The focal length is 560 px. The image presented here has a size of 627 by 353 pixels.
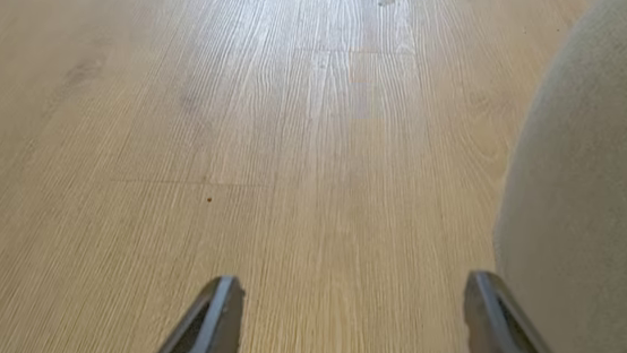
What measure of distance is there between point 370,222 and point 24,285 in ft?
1.097

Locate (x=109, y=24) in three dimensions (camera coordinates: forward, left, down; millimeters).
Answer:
(903, 318, -237)

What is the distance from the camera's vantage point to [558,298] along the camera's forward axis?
0.908 feet

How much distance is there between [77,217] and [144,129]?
0.504 ft

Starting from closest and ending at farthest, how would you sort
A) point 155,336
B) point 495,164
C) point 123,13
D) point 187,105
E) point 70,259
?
point 155,336 → point 70,259 → point 495,164 → point 187,105 → point 123,13

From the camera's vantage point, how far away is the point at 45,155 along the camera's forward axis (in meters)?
0.667

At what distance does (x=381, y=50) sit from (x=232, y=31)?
23.5 centimetres

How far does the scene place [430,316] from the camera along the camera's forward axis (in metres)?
0.490

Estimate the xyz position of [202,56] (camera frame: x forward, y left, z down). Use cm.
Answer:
(83.3, 16.1, -17.4)

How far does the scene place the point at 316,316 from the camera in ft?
1.618

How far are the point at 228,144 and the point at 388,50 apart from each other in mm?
308

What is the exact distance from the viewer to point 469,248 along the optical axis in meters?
0.549

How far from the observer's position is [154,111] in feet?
2.389

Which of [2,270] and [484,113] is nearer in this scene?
[2,270]

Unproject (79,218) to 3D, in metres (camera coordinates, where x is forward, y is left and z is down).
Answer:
(0.589, 0.240, 0.045)

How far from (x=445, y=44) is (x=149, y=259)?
1.795 ft

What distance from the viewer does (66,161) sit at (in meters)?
0.660

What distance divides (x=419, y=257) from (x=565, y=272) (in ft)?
0.896

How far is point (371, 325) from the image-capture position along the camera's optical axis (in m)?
0.486

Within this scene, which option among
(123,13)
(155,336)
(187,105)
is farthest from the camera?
(123,13)

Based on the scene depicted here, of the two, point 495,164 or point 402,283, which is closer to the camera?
point 402,283

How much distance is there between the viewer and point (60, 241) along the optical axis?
567 mm
